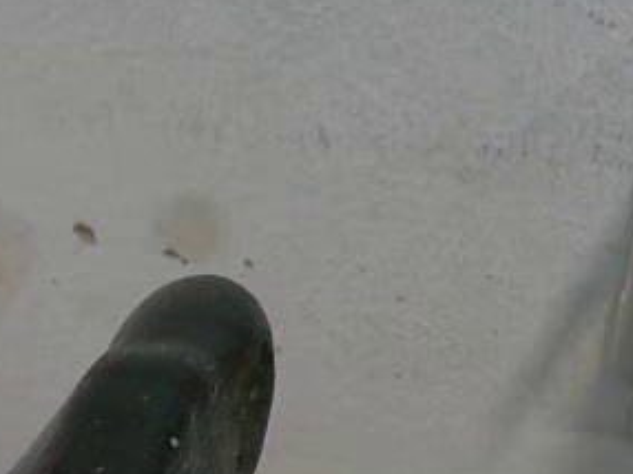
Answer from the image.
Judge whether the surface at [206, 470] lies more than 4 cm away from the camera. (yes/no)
yes
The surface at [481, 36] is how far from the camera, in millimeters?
about 263 mm
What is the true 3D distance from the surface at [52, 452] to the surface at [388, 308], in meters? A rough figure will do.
about 0.24 m
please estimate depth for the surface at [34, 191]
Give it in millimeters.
about 328 mm
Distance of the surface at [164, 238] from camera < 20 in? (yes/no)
yes
